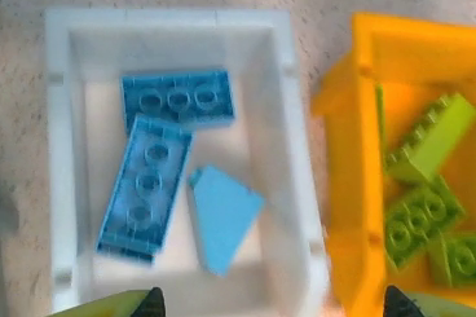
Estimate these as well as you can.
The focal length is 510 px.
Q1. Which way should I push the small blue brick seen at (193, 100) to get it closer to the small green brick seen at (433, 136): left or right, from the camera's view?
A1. Right.

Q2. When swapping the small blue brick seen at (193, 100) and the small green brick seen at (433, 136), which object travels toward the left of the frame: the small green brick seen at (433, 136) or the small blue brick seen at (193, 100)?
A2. The small green brick.

